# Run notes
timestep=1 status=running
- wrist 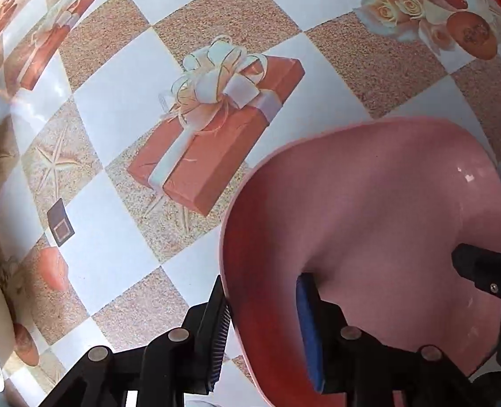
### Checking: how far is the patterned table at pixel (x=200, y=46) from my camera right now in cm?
13.2

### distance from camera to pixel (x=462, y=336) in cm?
10.9

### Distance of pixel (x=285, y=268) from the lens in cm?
12.4

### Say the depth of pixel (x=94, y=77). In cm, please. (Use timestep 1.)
13.9

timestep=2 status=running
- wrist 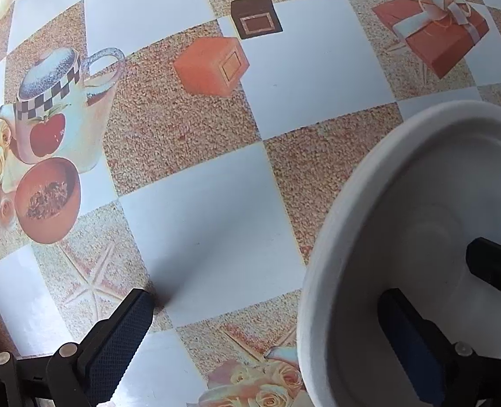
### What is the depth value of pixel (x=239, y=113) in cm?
11.5

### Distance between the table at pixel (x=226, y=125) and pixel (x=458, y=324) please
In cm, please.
16.1

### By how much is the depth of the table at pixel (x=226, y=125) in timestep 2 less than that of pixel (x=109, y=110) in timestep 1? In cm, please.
2.3

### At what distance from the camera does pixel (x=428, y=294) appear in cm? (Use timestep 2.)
11.1

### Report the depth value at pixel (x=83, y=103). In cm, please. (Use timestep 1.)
14.0

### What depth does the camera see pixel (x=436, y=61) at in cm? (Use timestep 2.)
11.2

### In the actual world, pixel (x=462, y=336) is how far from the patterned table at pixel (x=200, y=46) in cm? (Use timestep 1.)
22.2

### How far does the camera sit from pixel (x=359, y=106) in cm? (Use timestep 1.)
12.5

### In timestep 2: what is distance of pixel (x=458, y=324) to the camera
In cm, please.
11.0

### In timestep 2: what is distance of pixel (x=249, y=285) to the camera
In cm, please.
12.0

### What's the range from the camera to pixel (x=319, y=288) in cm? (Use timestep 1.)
12.2

